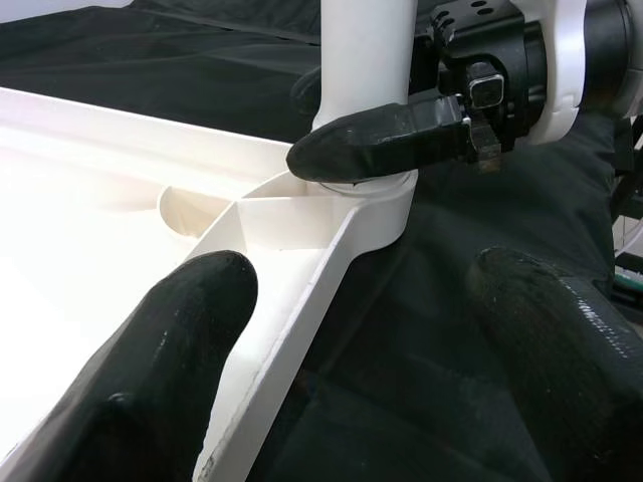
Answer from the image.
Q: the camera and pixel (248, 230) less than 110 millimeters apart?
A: no
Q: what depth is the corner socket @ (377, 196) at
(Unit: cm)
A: 18 centimeters
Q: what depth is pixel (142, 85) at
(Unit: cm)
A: 35 centimeters
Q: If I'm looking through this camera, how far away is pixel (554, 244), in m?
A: 0.22 meters
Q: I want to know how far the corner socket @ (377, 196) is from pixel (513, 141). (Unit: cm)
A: 6 centimeters
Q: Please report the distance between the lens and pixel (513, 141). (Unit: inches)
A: 6 inches
